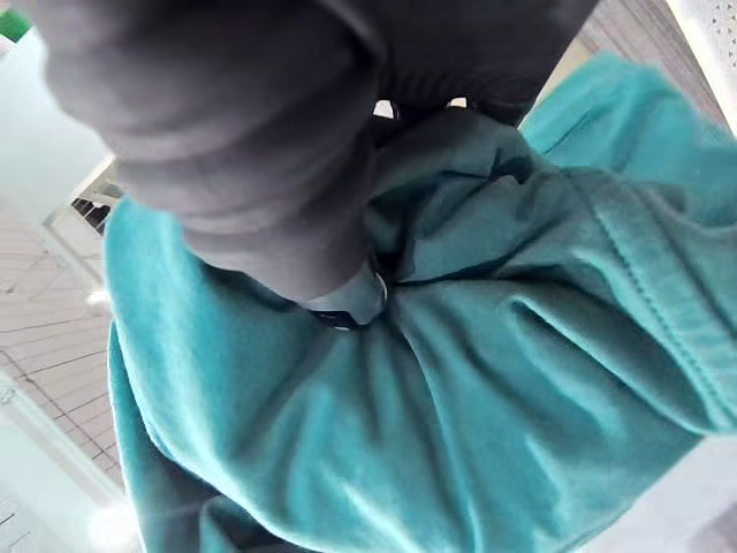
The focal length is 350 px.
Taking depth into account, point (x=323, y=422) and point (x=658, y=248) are 3 inches apart.
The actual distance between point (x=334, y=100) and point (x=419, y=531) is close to 4 inches.
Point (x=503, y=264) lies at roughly 3 inches from the camera.
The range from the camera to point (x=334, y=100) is 2 inches.
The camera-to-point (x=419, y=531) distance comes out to 3 inches.
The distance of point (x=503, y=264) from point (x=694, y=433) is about 2 inches.
